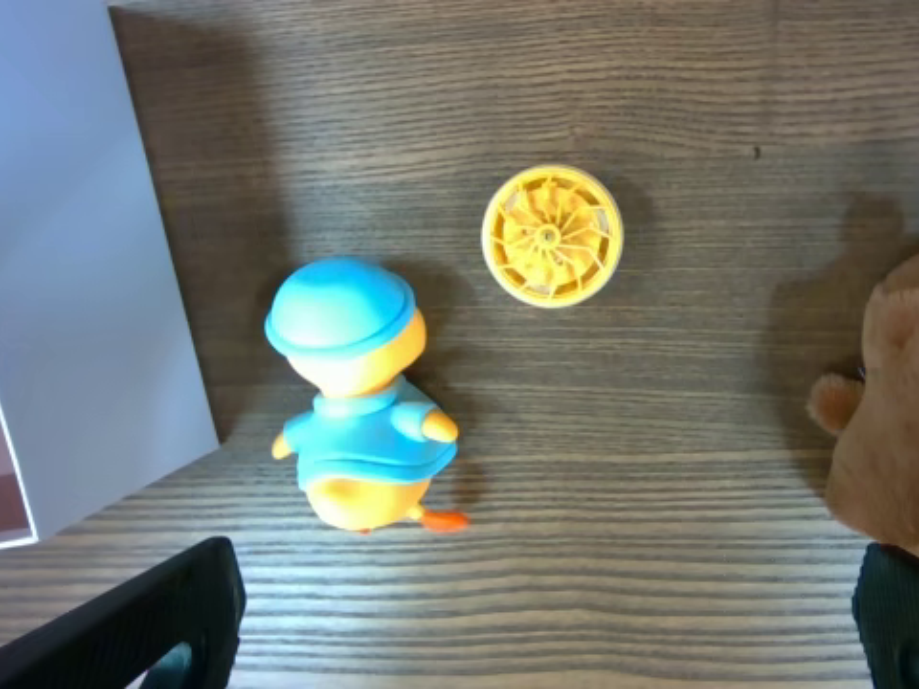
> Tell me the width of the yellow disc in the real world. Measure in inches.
2.0 in
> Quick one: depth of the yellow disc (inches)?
8.9 in
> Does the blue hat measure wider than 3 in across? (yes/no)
no
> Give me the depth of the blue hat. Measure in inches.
8.5 in
